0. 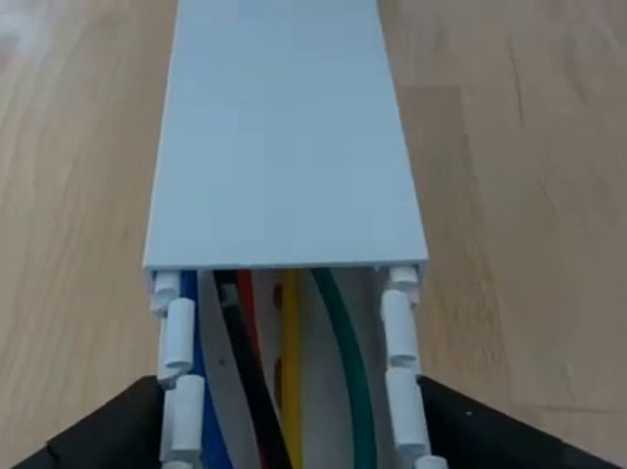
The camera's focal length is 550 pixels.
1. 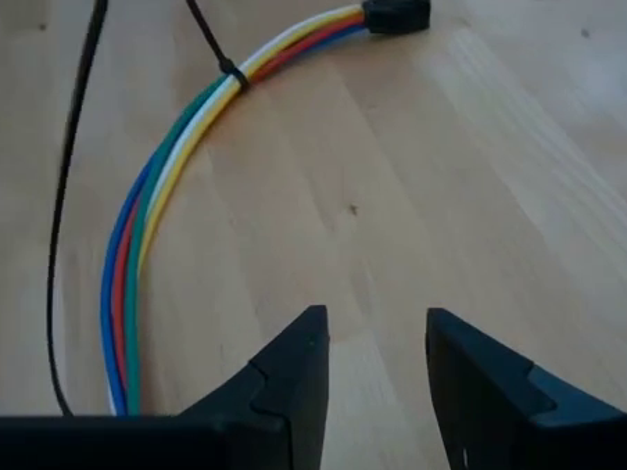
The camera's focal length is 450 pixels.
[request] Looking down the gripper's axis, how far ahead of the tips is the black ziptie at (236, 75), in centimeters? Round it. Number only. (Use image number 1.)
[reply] 19
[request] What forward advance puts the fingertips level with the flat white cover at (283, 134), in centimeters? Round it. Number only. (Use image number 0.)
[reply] 2
